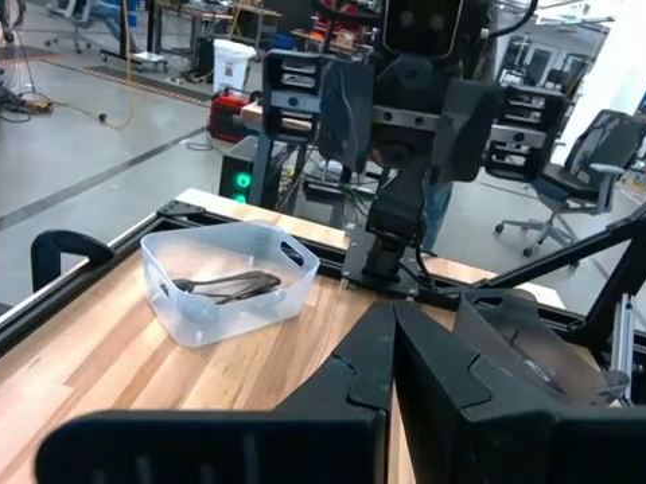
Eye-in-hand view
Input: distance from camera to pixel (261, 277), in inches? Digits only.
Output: 25.5
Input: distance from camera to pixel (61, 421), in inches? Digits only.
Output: 15.8
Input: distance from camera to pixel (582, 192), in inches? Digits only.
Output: 106.7
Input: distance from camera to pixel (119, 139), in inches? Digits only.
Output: 136.3
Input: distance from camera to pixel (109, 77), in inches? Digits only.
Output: 196.1
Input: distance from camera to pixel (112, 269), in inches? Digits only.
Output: 23.9
